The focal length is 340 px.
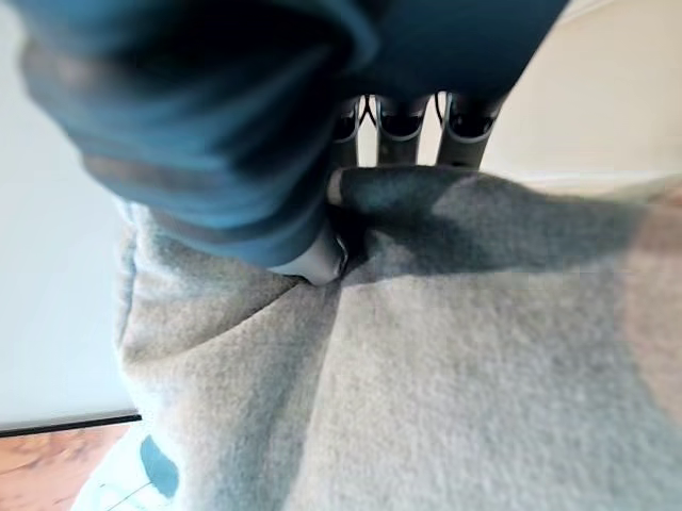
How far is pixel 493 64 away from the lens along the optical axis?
6.9cm

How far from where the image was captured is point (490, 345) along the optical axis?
0.254ft

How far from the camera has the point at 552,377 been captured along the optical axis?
0.227 feet

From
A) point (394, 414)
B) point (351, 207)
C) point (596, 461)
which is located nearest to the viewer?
point (596, 461)

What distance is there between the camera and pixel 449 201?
0.09 meters

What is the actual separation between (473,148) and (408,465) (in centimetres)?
10.3

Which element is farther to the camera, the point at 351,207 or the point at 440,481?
the point at 351,207

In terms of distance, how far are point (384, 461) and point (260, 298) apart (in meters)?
0.05

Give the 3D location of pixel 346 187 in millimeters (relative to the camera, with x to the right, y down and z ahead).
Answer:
(6, -26, 104)

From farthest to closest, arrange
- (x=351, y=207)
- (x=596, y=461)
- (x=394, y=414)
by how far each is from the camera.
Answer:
(x=351, y=207)
(x=394, y=414)
(x=596, y=461)

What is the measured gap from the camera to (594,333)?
0.223ft

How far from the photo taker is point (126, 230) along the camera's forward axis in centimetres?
9.7

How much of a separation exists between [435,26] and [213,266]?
73 millimetres

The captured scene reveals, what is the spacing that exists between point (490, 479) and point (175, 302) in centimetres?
8.8

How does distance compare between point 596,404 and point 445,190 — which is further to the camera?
point 445,190

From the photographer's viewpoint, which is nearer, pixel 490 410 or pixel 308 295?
pixel 490 410

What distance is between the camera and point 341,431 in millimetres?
85

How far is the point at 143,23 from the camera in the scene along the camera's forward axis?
0.121 ft

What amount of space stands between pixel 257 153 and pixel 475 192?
59 mm

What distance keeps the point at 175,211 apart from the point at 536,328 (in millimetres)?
78

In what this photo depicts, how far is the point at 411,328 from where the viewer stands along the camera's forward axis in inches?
3.40

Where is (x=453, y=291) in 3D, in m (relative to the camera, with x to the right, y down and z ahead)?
(0.031, 0.005, 0.083)

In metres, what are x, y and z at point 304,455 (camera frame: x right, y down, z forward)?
(-0.006, 0.047, 0.086)
